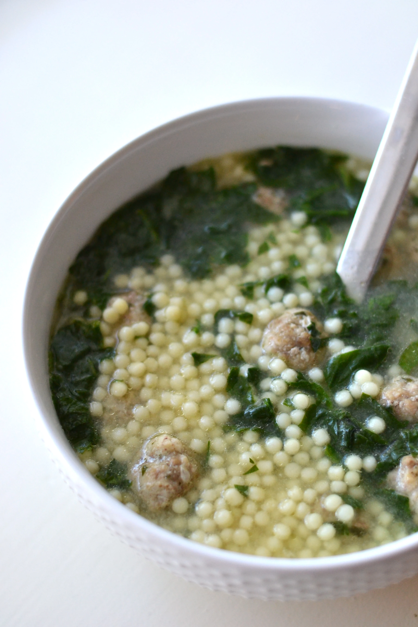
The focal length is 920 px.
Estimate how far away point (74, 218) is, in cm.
29.3
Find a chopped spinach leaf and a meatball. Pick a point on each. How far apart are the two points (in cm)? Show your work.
Chopped spinach leaf: at (76, 379), depth ≈ 28.0 cm
Meatball: at (163, 471), depth ≈ 25.8 cm
Gap in the image plane ≈ 3.7 cm
Depth gap = 28.0 - 25.8 = 2.2 cm
Total distance = √(gap in the image plane² + depth gap²) = √(3.7² + 2.2²) = 4.3 cm
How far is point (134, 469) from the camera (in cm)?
26.7
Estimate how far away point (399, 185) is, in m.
0.28
